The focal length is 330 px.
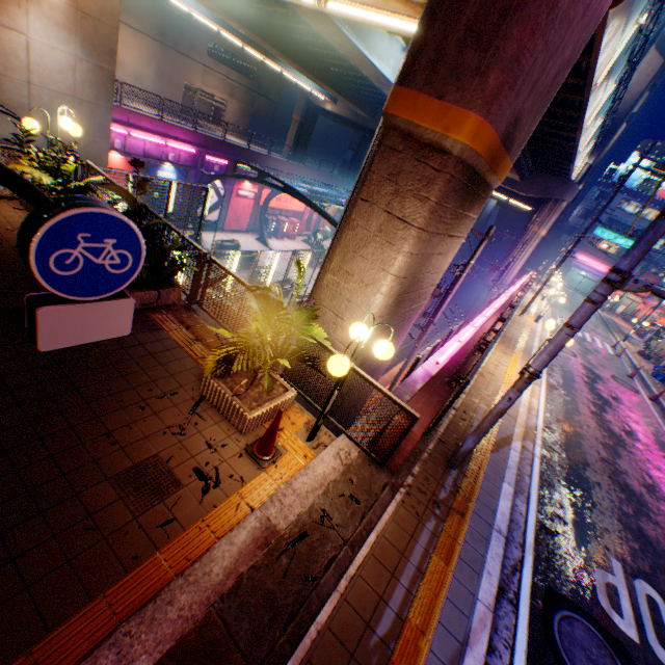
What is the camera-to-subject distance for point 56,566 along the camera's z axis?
9.64ft

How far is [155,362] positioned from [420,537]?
4874 millimetres

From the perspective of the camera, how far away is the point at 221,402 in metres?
4.92

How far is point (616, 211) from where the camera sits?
51094mm

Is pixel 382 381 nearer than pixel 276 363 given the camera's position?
No

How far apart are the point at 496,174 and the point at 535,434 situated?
709cm

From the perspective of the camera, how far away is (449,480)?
6.06 meters

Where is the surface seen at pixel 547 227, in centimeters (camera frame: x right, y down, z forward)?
(1945, -956, 3014)

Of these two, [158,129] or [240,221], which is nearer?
[158,129]

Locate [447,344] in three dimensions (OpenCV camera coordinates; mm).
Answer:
(3793, 395, 10984)

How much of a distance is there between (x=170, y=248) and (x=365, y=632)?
652 centimetres

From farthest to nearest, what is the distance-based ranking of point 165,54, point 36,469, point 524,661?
point 165,54, point 524,661, point 36,469

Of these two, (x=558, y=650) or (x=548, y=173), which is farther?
(x=548, y=173)

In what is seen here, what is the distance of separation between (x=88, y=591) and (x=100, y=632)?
34cm

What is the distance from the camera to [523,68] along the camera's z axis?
410 centimetres

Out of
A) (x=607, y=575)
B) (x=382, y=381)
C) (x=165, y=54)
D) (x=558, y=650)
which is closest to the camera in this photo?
(x=558, y=650)

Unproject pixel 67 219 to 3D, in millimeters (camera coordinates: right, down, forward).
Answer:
(-1294, -550, 1621)

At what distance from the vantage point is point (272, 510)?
4055 mm

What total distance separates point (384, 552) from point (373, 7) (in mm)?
8923

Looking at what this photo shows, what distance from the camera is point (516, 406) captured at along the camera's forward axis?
31.9 feet

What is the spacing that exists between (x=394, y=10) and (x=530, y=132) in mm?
3192

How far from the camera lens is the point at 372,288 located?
18.3 ft

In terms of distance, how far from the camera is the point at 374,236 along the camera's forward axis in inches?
211
